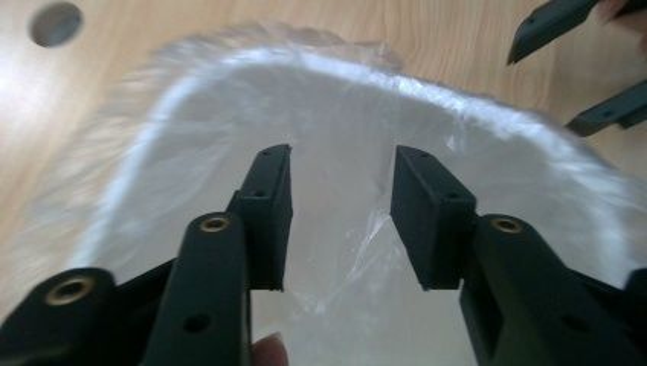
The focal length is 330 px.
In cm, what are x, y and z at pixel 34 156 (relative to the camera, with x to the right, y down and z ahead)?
(-23.5, -2.2, 26.7)

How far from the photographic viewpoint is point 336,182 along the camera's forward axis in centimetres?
24.2

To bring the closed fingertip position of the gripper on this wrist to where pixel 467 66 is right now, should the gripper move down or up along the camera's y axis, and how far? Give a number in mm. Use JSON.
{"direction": "up", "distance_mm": 89}

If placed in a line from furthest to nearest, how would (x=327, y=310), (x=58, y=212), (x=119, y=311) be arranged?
(x=58, y=212) → (x=327, y=310) → (x=119, y=311)

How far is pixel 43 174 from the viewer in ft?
0.861

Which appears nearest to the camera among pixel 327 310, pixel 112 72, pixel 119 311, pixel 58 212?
pixel 119 311

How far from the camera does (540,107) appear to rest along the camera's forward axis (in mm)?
252

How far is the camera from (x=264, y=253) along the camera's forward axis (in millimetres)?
83

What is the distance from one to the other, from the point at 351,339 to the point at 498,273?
0.603 feet

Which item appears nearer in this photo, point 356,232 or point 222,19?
point 356,232

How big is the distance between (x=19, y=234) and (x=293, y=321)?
0.220 m

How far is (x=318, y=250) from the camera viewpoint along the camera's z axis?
0.771 ft

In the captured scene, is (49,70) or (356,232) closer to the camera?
(356,232)

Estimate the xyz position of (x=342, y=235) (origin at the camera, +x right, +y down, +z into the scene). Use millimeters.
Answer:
(14, 37, 235)

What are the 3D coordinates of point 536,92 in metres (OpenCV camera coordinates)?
(0.165, -0.071, 0.255)

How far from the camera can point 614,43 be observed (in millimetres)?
262

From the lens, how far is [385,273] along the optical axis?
225 millimetres

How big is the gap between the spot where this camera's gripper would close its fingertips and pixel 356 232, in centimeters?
13.3

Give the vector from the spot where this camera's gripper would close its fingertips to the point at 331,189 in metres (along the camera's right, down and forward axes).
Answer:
(0.001, 0.010, 0.134)

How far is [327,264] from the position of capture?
0.232m

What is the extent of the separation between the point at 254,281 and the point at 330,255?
0.152 m

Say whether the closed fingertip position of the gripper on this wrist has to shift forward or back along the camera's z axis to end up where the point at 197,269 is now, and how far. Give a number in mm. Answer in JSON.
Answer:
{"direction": "back", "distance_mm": 45}

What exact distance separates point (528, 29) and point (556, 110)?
0.253 ft

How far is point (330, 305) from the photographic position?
227 mm

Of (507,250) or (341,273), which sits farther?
(341,273)

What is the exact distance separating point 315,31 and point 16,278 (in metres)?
0.298

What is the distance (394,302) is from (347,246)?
4.9 cm
